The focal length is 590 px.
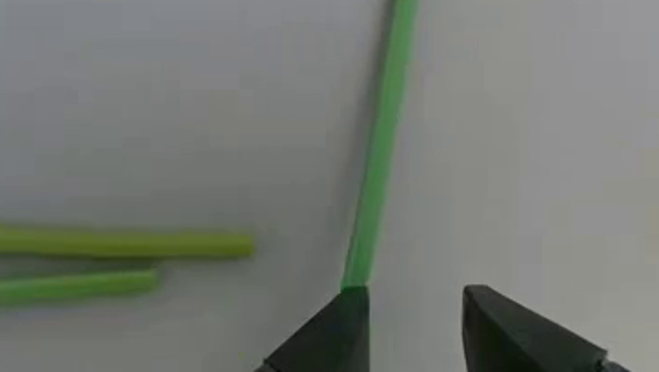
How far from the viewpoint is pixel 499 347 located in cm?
8.4

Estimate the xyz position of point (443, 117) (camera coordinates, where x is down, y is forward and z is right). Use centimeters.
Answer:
(-1.4, 12.2, 2.4)

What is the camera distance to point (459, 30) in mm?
121

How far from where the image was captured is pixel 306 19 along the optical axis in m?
0.108

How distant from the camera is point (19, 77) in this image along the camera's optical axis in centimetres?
9.1

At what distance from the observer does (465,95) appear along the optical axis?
0.406ft

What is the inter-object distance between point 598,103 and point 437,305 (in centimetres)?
6.3

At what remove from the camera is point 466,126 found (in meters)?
0.125

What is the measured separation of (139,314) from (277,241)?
0.027 metres

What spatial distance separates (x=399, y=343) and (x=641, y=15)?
99 millimetres

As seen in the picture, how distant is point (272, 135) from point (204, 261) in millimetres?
25

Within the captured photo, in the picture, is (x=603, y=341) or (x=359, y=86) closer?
(x=359, y=86)

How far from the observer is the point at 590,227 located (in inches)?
5.63

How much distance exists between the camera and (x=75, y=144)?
95 mm

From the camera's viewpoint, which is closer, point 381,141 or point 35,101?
point 35,101

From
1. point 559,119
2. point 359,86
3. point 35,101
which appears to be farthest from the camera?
point 559,119

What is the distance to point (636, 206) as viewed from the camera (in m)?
0.149

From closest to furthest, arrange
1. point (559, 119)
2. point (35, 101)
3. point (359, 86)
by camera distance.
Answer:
1. point (35, 101)
2. point (359, 86)
3. point (559, 119)

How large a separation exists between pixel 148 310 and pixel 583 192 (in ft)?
0.336

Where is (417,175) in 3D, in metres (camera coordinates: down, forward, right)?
(-0.002, 0.121, 0.018)

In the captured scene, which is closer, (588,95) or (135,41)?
(135,41)

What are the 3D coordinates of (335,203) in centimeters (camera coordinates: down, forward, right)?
(0.3, 11.4, 0.1)

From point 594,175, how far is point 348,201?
67 mm
